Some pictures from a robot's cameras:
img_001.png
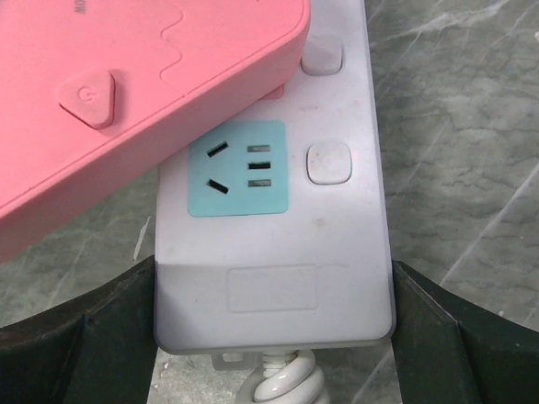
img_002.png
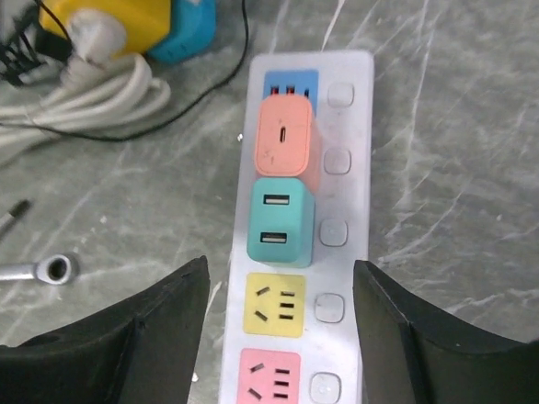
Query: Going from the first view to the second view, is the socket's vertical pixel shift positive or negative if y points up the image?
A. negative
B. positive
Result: A
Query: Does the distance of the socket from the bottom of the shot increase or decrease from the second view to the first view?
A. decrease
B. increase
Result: B
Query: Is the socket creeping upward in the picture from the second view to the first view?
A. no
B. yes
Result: B
